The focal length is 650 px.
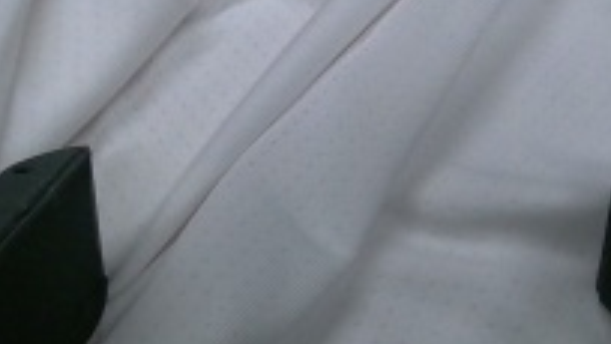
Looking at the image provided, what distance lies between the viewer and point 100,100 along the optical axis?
0.107 m

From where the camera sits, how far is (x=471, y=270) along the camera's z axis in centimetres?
10.1

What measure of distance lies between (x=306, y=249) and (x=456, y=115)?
0.038m

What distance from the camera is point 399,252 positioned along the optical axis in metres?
0.102

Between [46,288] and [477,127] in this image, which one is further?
[477,127]

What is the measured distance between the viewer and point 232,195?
3.90 inches

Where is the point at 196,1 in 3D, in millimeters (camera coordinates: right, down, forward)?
(-20, -32, 119)

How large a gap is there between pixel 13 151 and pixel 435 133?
0.068 m

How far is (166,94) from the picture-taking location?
11.3 cm

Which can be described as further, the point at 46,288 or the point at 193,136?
the point at 193,136

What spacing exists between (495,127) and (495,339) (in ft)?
0.121

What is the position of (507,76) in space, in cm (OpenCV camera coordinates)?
(3.7, -1.8, 12.0)

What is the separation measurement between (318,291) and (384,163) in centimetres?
2.4

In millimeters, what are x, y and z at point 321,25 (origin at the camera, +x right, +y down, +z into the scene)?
(3, -27, 117)

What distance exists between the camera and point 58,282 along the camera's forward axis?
81 millimetres

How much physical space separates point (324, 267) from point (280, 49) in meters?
0.043

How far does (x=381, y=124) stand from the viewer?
0.107m

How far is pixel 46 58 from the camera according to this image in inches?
4.25

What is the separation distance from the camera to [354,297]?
0.322ft

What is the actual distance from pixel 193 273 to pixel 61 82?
0.039 metres

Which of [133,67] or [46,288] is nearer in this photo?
[46,288]
